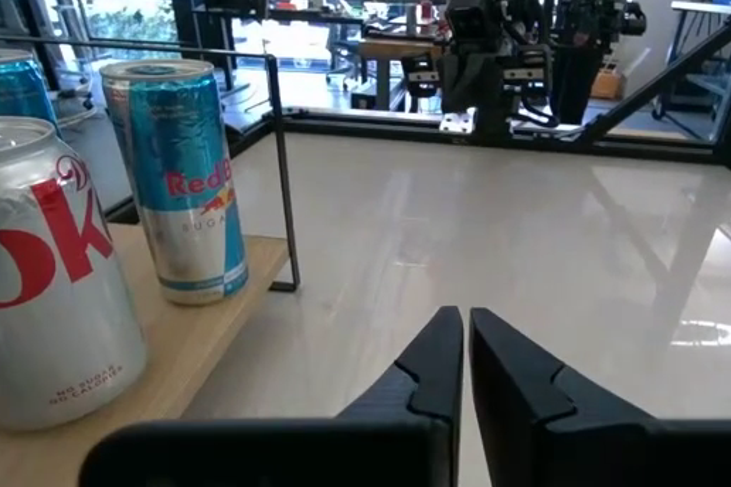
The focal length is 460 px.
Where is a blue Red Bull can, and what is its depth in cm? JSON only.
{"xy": [186, 180], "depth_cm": 24.1}
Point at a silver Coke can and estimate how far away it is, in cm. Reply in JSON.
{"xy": [36, 265], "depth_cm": 16.5}
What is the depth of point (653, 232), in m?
0.50
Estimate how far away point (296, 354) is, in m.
0.31
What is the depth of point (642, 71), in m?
4.53
